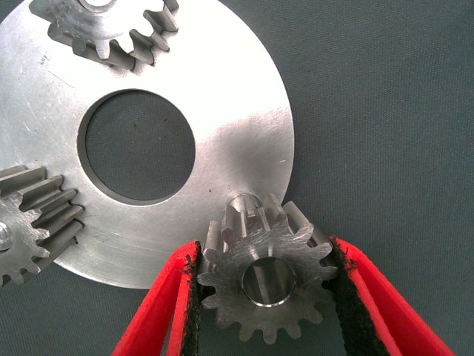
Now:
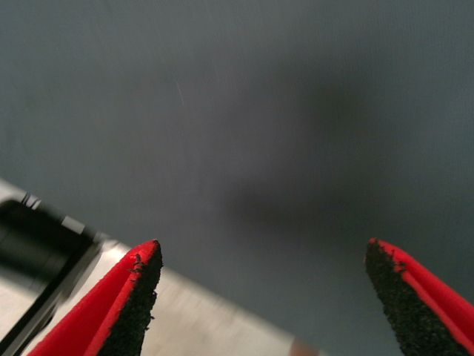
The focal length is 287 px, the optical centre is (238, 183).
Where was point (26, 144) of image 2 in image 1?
out of view
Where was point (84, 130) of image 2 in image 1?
out of view
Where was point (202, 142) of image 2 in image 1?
out of view
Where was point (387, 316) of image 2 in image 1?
on the gripper
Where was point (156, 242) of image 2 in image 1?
on the gripper
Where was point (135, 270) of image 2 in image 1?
on the gripper
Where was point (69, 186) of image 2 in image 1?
out of view
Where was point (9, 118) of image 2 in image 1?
out of view
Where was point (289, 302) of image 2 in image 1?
out of view
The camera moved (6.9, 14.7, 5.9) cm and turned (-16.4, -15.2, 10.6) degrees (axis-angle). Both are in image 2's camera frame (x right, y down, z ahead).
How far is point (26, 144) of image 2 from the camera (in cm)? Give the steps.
In image 1: out of view, so can't triangulate
Estimated depth ≈ 17.5 cm
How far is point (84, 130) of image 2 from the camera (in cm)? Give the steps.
In image 1: out of view, so can't triangulate
Estimated depth ≈ 16.5 cm
